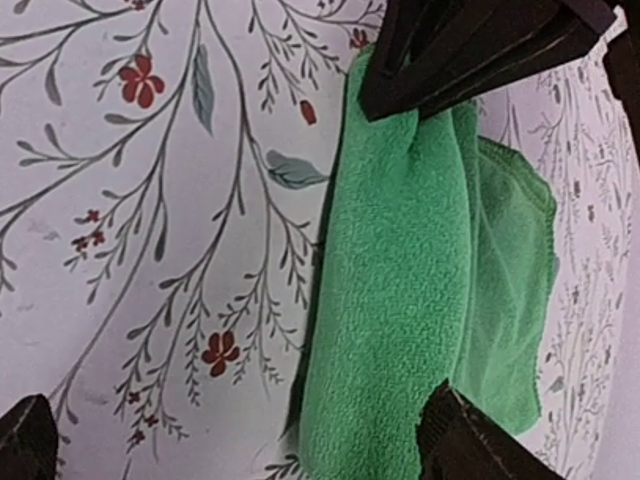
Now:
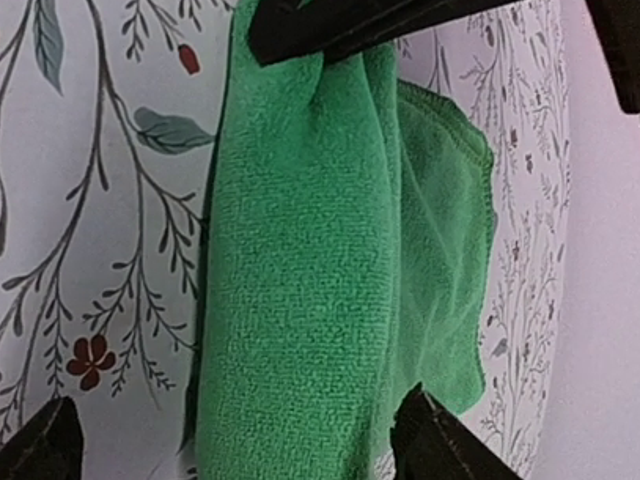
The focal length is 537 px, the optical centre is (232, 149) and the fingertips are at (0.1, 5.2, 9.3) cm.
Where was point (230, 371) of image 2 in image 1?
[338, 358]
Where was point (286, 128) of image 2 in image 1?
[390, 170]
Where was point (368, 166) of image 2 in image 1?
[453, 202]
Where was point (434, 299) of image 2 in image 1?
[499, 327]
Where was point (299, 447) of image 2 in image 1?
[389, 416]
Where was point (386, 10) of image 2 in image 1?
[462, 75]
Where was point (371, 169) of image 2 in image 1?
[456, 204]
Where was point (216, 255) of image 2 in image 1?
[331, 268]
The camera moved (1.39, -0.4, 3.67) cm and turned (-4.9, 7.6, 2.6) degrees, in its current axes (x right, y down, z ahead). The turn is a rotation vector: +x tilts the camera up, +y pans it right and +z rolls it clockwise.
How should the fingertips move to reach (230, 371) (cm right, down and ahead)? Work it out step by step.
In image 1: (338, 358)
Lens distortion: significant, but it mostly cancels in the depth
Corrected for the turn = (338, 358) rotated by (4.9, -7.6, -2.6) degrees = (271, 300)
Shift in y = 300 − 371 = -71 px
Pixels from centre = 300 − 149 = 151 px
Depth = (focal length × move down − pixels from centre × move ahead) ÷ shift = (537 × (-0.4) − 151 × 3.67) ÷ (-71) = (-214.8 − 554.17) ÷ (-71) = -768.97 ÷ (-71) = 10.8 cm
Right of the camera ≈ 0.0 cm
Down from the camera ≈ 4.7 cm
From the fingertips = (right, down, depth) − fingertips = (0.0, 4.7, 10.8) − (0.1, 5.2, 9.3) = (-0.1, -0.5, 1.5) cm
Between the fingers? no
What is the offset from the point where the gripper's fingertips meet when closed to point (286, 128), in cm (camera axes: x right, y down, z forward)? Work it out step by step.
In image 1: (390, 170)
Lens distortion: too large to triangulate
Depth by eye ≈ 13.4 cm
Right of the camera = (x − centre x) × depth ÷ focal length = (286 − 232) × 13.4 ÷ 537 = 1.3 cm
Down from the camera = (y − centre y) × depth ÷ focal length = (128 − 149) × 13.4 ÷ 537 = -0.5 cm
From the fingertips = (right, down, depth) − fingertips = (1.3, -0.5, 13.4) − (0.1, 5.2, 9.3) = (1.2, -5.7, 4.1) cm
Between the fingers? no
